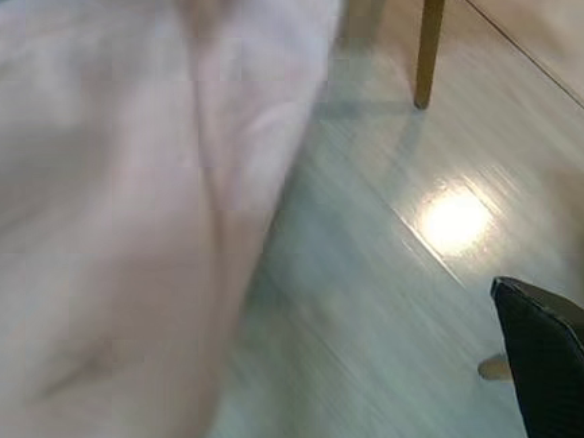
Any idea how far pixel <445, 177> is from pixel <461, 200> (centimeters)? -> Approximately 3.8 cm.
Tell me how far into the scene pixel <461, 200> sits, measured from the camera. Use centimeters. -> Approximately 72.8 cm.
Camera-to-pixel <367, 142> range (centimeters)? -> Approximately 73.1 cm.
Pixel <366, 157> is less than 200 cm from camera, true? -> Yes.
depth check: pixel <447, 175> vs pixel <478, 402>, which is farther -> Pixel <447, 175>.
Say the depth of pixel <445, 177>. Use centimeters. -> Approximately 73.8 cm.
